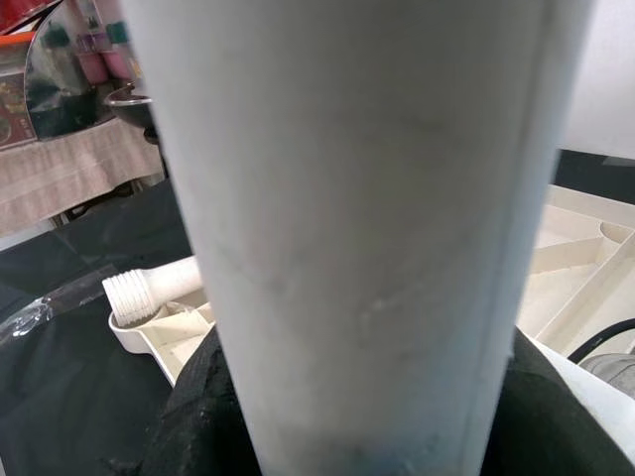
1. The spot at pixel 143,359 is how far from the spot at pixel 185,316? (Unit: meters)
They're about 0.059 meters apart.
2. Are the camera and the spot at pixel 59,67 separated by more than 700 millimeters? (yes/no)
yes
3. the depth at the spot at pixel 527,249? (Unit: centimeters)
Roughly 5.7 centimeters from the viewpoint.
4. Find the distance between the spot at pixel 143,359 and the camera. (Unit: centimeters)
38.8 centimeters from the camera.
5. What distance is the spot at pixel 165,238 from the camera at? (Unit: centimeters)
57.5 centimeters from the camera.
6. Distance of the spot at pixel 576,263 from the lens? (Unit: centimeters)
I'd estimate 41.6 centimeters.
